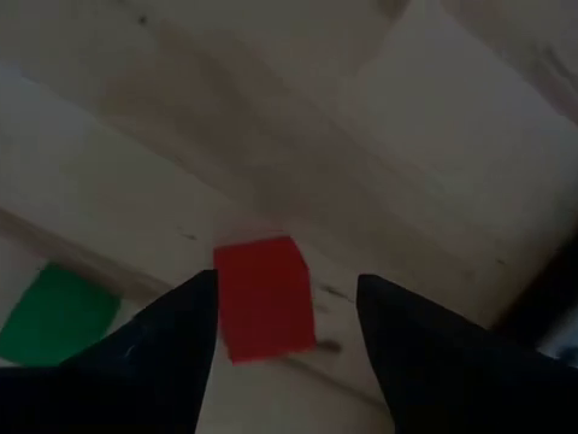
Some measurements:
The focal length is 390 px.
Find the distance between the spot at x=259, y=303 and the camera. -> 126 mm.
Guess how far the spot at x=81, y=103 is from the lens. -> 122 mm.
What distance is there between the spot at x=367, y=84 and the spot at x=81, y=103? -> 96 mm.
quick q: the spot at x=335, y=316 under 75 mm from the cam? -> Nope.
